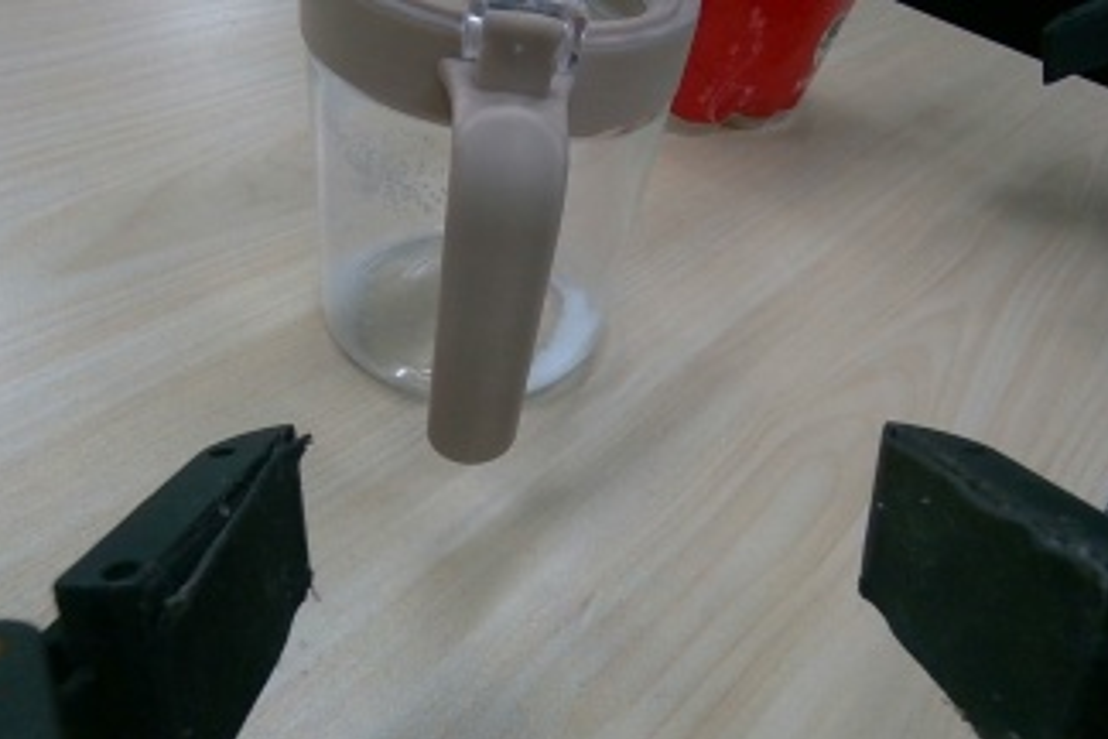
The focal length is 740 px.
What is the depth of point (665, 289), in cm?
23.4
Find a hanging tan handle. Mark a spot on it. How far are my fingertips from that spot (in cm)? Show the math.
Where the fingertips would meet: at (597, 453), depth ≈ 11.2 cm
Hanging tan handle: at (490, 258), depth ≈ 11.9 cm
Forward = object depth − fingertip depth = 11.9 − 11.2 = 0.7 cm
Right of the fingertips ≈ -1.6 cm
Down from the fingertips ≈ -3.1 cm
Straight-line distance = √(forward² + right² + down²) = √(0.7² + (-1.6)² + (-3.1)²) = 3.6 cm
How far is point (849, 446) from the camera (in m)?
0.20
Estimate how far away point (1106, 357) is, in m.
0.25
